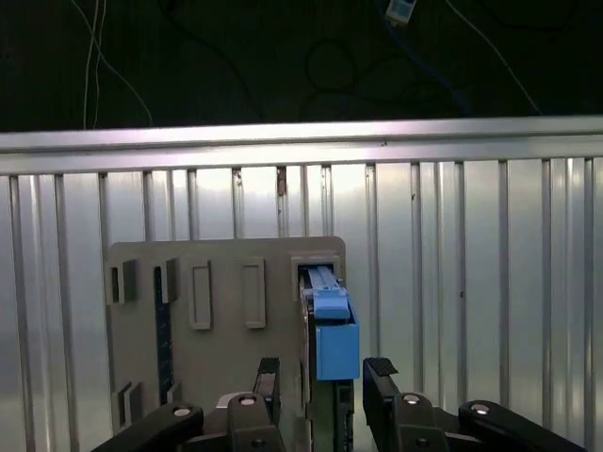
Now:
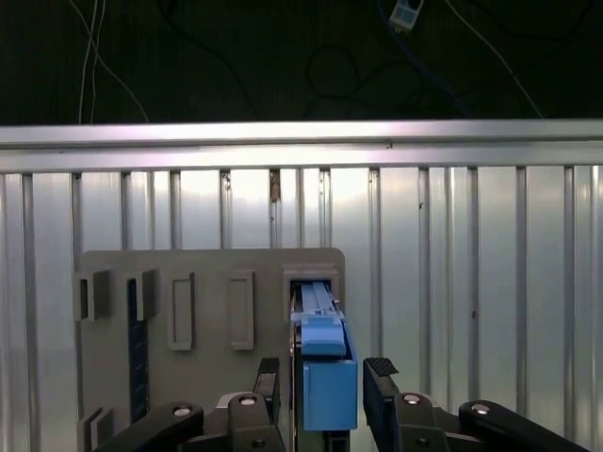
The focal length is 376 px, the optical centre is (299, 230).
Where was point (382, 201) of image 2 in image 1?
[378, 193]
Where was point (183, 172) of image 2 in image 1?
[198, 170]
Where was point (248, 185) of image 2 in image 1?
[257, 181]
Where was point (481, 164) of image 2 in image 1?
[467, 159]
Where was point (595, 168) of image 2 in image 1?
[570, 160]
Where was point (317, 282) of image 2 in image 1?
[321, 266]
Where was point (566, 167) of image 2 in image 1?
[544, 160]
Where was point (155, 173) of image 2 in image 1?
[174, 172]
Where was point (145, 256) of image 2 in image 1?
[167, 246]
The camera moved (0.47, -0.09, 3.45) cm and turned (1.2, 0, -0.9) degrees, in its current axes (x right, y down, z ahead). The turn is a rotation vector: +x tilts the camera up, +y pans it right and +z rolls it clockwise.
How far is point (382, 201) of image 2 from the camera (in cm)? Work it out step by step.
In image 1: (378, 193)
Lens distortion: small
With the camera's turn undone = (378, 193) rotated by (-1.2, 0, 0.9) degrees = (378, 202)
Shift in x = 378 − 382 = -4 px, too small to triangulate
Depth ≈ 30.1 cm
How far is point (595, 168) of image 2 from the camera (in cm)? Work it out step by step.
In image 1: (570, 160)
Lens distortion: small
With the camera's turn undone = (570, 160) rotated by (-1.2, 0, 0.9) degrees = (570, 172)
Shift in x = 570 − 595 = -25 px
Pixels from centre = 570 − 299 = 271 px
Depth = (focal length × move right − pixels from centre × move ahead) ÷ shift = (376 × 0.47 − 271 × 3.45) ÷ (-25) = (176.72 − 934.95) ÷ (-25) = -758.23 ÷ (-25) = 30.3 cm
